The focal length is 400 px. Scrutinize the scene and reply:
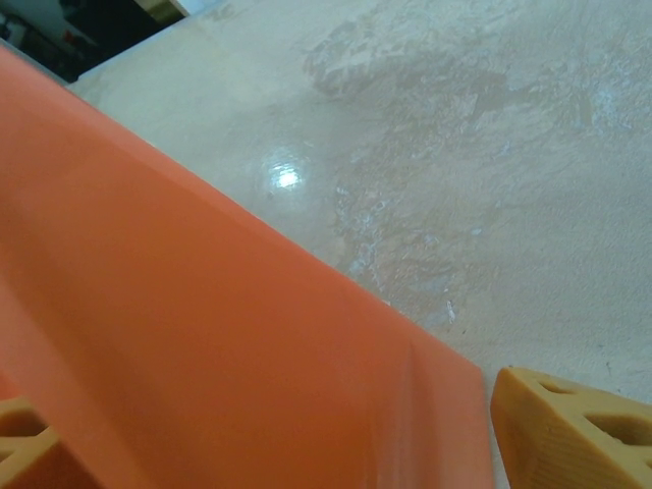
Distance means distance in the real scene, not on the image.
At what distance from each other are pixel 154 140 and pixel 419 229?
1.048 feet

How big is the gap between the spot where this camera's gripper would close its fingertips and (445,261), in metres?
0.151

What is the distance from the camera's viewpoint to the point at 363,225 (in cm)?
26.1

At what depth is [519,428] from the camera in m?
0.083

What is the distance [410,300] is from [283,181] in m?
0.139

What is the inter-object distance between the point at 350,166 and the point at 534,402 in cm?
22.4

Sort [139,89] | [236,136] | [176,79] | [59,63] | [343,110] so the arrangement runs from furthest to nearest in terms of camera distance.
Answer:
[59,63] > [139,89] > [176,79] > [236,136] > [343,110]

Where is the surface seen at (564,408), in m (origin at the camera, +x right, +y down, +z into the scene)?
(0.043, 0.030, 0.071)

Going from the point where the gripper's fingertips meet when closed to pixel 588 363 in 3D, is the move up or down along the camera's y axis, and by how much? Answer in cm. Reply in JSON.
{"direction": "down", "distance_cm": 2.0}

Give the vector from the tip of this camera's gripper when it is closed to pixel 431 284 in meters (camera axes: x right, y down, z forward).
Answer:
(0.060, -0.010, 0.132)

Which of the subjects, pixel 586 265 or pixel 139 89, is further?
pixel 139 89

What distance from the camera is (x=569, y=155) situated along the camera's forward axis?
21.2cm

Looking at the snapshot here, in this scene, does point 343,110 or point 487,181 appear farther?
point 343,110

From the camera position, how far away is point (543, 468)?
7.4 cm

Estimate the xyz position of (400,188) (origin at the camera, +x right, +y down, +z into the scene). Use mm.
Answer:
(49, -34, 257)

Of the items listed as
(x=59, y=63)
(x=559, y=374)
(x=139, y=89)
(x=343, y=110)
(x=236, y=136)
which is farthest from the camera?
(x=59, y=63)

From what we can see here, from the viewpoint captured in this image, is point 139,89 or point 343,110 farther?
point 139,89

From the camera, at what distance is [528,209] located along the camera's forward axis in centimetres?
21.4

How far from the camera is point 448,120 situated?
257 millimetres

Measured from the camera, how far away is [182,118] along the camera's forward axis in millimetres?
415

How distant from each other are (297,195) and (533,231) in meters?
0.160

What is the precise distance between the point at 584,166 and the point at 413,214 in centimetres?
9.3

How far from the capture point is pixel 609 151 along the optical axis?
20.4 centimetres

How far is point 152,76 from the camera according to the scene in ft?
1.582

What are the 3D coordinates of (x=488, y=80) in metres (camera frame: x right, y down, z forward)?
(0.104, -0.102, 0.253)

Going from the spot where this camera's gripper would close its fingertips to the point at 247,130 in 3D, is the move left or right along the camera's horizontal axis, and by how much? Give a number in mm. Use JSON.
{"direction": "left", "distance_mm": 69}

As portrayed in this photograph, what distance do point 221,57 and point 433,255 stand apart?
32.4 centimetres
